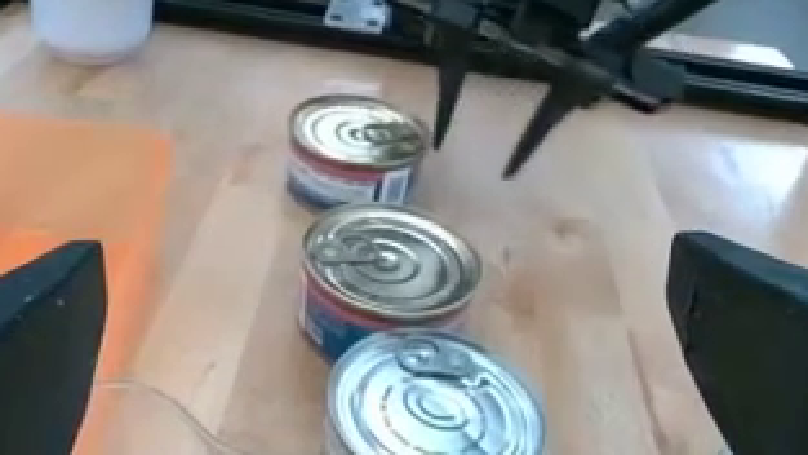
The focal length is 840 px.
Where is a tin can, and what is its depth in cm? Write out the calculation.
Location: (393, 272)
Endpoints: (303, 283), (478, 283)
Size in the image = 478 - 303 = 175 px
Real size ≈ 8.1 cm
Distance from the camera = focal length × real size / size in the image = 840 × 8.1 / 175 = 38.9 cm
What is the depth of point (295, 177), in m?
0.497
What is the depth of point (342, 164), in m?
0.473
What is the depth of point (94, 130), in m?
0.427
